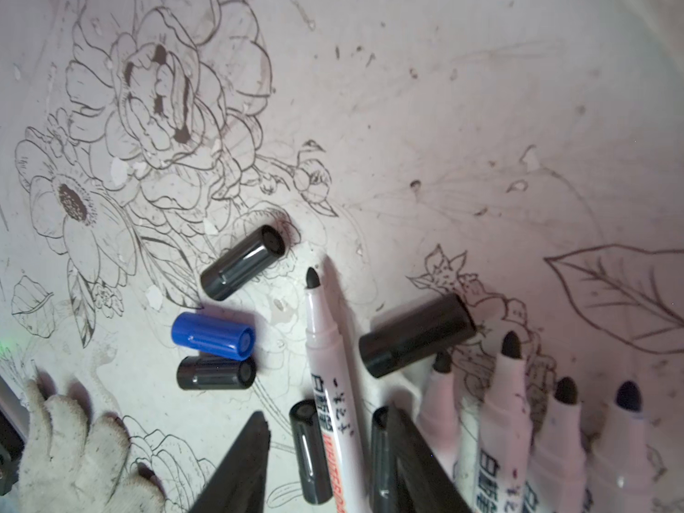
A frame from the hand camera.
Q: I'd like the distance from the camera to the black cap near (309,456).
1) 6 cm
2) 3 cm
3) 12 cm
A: 3
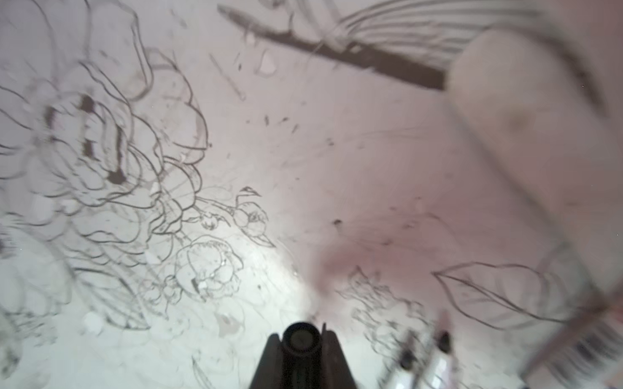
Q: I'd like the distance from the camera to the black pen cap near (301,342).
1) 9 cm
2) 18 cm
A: 1
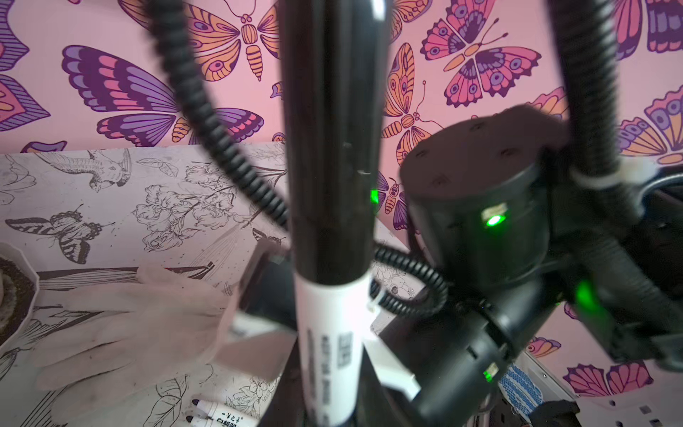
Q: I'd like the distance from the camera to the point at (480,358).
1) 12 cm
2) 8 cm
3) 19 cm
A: 1
